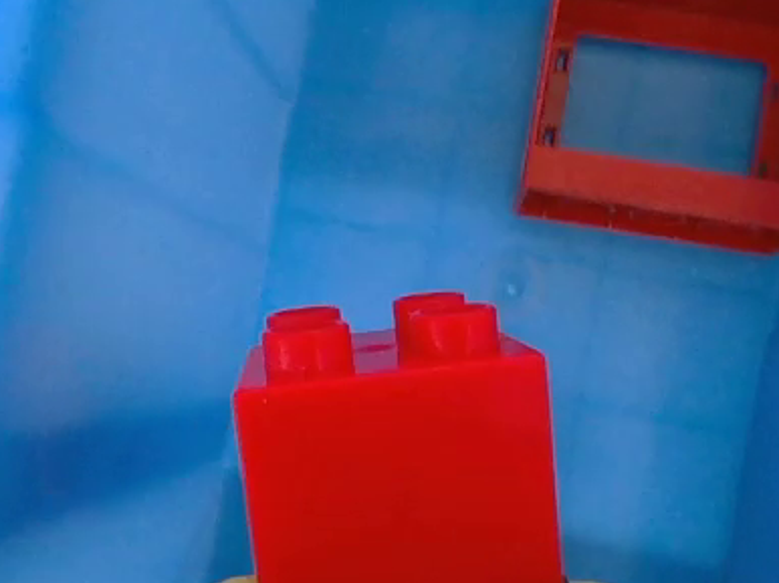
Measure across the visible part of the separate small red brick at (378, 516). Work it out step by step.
Real span ≈ 3.1 cm
Edges: (250, 533), (554, 495)
Span in the image = √((554 − 250)² + (533 − 495)²) = 306 px
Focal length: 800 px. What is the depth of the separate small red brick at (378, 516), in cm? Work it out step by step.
Distance = focal length × real span / span in the image = 800 × 3.1 / 306 = 8.1 cm
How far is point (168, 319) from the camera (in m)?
0.146
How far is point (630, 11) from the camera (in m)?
0.190
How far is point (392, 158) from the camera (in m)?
0.198
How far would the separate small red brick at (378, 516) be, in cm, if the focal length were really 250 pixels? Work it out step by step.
Distance = focal length × real span / span in the image = 250 × 3.1 / 306 = 2.5 cm
